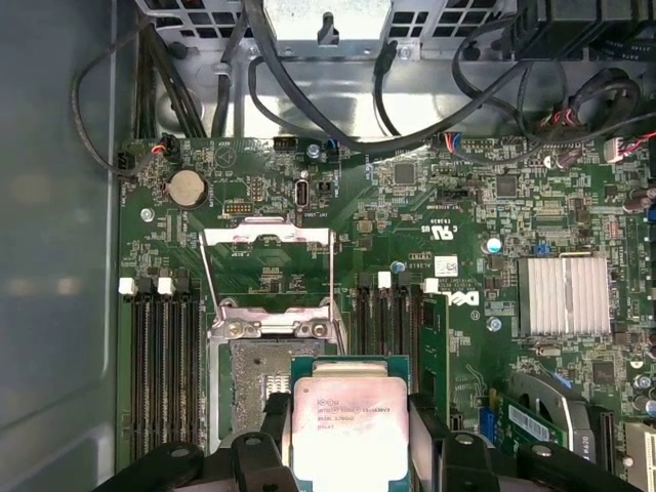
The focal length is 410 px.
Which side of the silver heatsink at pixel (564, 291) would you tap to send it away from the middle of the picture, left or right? left
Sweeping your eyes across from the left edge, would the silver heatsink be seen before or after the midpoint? after
